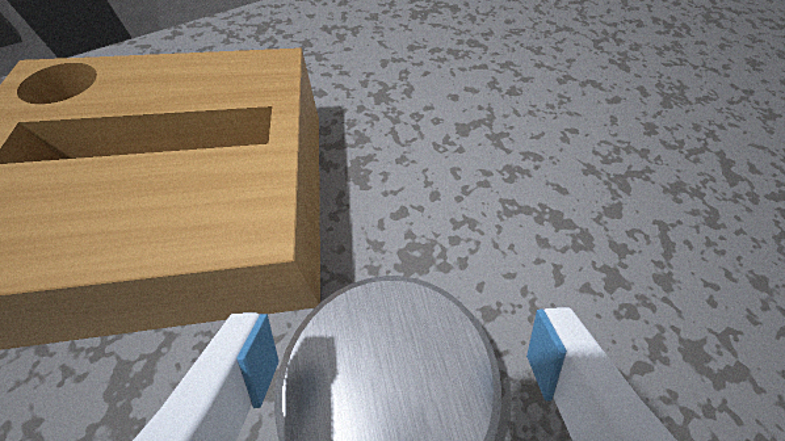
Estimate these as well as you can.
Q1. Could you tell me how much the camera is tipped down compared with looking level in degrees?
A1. 56

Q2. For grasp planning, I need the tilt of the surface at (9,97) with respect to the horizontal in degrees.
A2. 1

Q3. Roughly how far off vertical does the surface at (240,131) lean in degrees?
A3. 0

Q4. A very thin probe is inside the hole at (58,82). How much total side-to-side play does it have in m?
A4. 0.036

